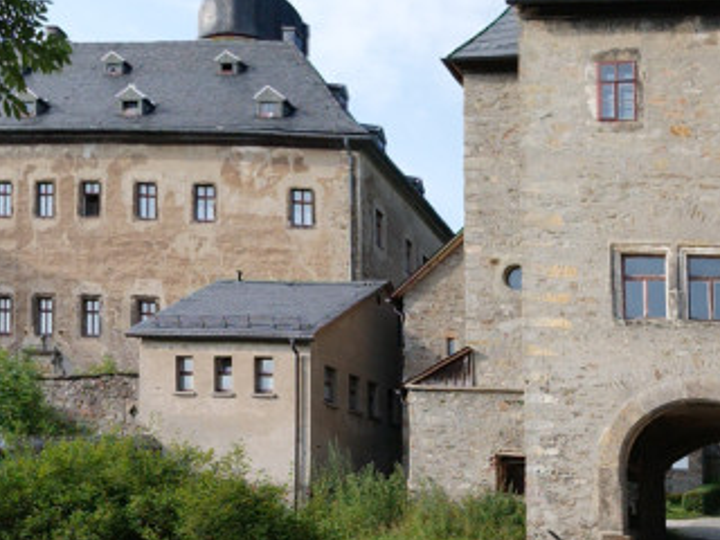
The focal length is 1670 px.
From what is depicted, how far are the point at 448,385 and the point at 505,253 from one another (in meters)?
2.91

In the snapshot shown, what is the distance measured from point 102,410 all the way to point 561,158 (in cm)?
1631

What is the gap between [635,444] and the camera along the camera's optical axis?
26774 mm

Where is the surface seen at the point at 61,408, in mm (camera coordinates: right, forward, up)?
(-6414, 38551, -2989)

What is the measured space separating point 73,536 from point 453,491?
54.1 feet

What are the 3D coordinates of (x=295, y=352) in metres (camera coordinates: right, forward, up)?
(-1.21, 33.90, -1.61)

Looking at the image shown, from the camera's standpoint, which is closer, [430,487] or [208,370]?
[430,487]

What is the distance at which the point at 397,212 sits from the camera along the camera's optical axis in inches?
2087

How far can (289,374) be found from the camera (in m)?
34.0

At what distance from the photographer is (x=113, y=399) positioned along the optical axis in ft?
126

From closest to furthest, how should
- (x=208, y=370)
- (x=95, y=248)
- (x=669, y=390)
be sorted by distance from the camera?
(x=669, y=390)
(x=208, y=370)
(x=95, y=248)

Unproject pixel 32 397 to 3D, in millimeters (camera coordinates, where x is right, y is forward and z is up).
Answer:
(-6942, 38046, -2697)

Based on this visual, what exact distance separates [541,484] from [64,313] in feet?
82.9

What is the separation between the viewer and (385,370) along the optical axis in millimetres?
39361

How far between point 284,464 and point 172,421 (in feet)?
8.49

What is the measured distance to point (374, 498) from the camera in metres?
28.0

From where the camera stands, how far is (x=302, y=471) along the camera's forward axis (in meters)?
33.6

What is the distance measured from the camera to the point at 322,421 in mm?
34485

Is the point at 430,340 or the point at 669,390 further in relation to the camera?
the point at 430,340

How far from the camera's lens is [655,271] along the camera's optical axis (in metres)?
25.1

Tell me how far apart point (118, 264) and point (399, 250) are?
945cm

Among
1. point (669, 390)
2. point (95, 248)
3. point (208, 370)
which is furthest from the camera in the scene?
point (95, 248)

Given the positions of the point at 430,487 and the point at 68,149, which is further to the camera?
the point at 68,149
